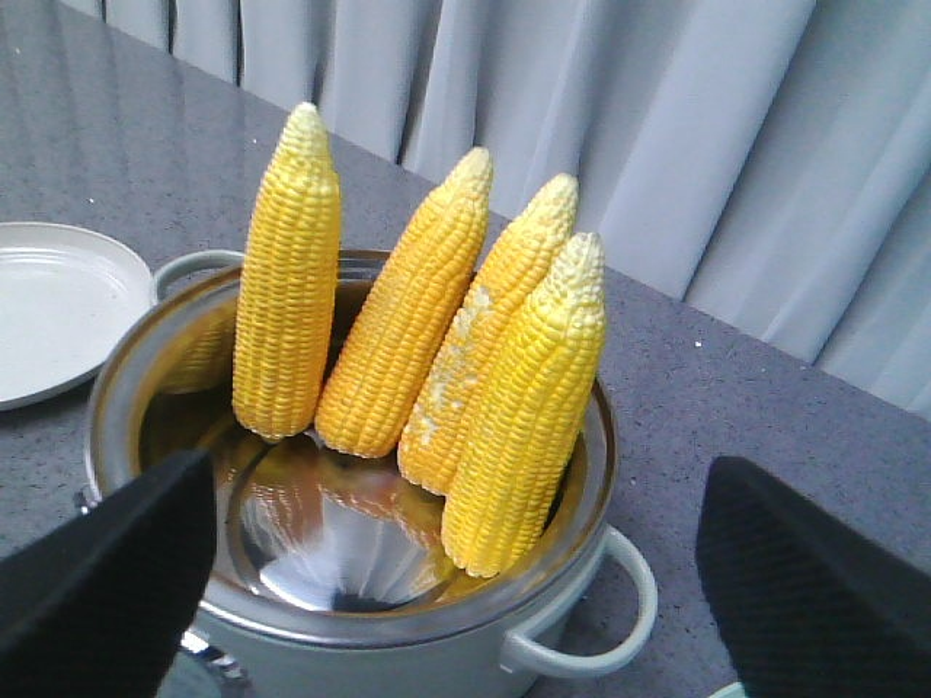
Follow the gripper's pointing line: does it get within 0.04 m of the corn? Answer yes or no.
No

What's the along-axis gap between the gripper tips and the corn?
The corn is 0.261 m ahead.

